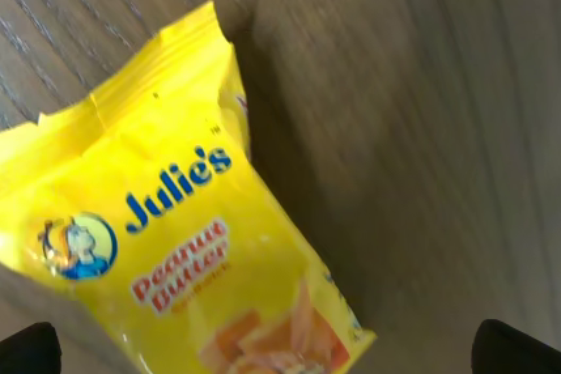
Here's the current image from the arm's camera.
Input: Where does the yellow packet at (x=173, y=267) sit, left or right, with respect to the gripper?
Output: left
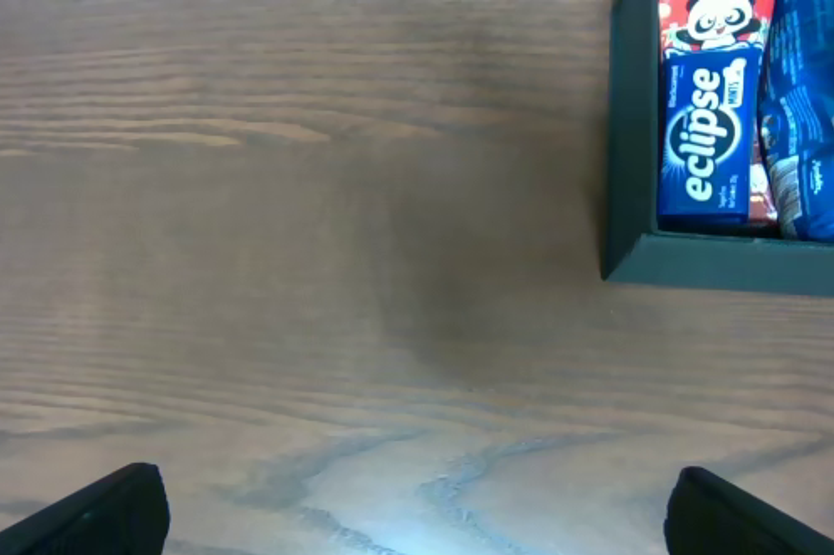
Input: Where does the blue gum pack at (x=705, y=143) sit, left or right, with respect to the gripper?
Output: right
